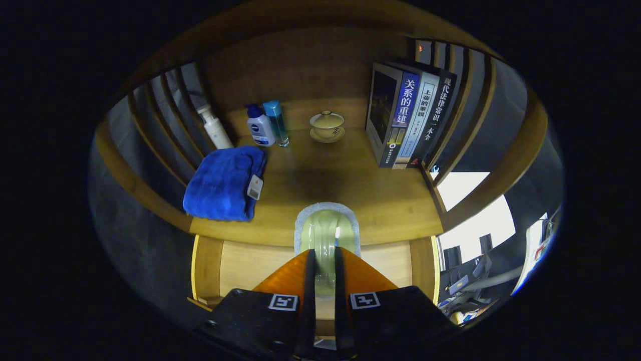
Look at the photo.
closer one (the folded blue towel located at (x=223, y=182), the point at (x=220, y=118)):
the folded blue towel located at (x=223, y=182)
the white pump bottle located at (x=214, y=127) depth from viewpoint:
0.323 metres
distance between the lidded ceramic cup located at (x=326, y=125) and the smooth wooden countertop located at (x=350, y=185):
0.173 metres
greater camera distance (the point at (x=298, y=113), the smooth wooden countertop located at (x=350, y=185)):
the point at (x=298, y=113)
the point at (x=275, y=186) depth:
0.341 metres
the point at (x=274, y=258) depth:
0.357 metres
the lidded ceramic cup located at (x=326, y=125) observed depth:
0.361 metres
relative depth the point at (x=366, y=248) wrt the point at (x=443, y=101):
0.178 metres
